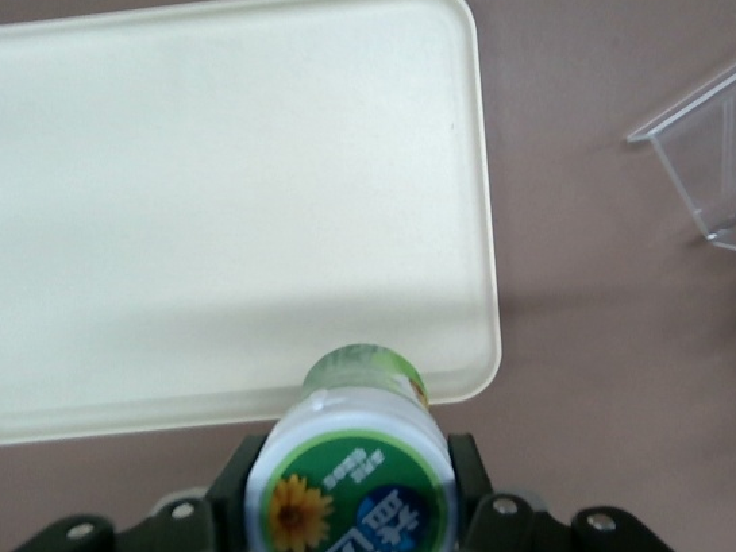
The camera is separated from the surface at (539, 352) by 35.0 centimeters.
The 3D distance between the surface at (308, 43) and the surface at (539, 352) comes to 25.2 centimeters.
From where the picture was taken, the surface at (308, 43) is about 32.7 centimeters away.
The camera is separated from the surface at (133, 284) by 35.6 centimeters.
A straight line from the surface at (133, 284) to the surface at (69, 308) would be 4.8 centimeters long.
The camera is separated from the surface at (384, 320) by 35.0 centimeters.
The camera sees the surface at (69, 308) at a depth of 36.1 centimeters.
The surface at (345, 93) appears at a camera distance of 33.0 centimeters.
